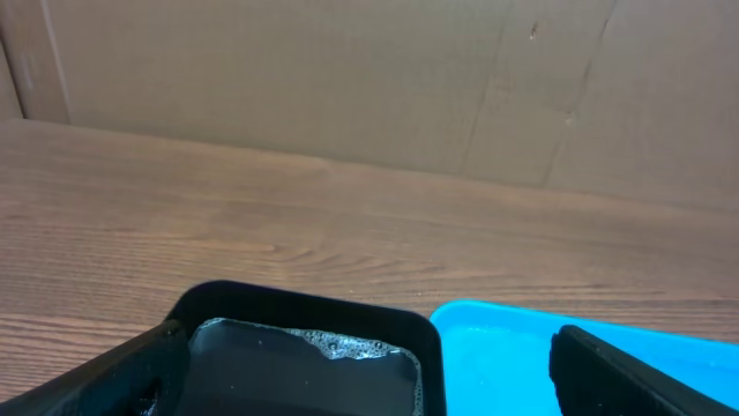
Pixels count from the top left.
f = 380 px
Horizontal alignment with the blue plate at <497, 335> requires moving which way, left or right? I'd say right.
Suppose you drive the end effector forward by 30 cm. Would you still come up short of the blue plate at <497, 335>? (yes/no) no
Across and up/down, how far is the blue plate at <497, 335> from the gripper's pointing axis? Move the gripper 11.1 cm to the right and 17.2 cm down.
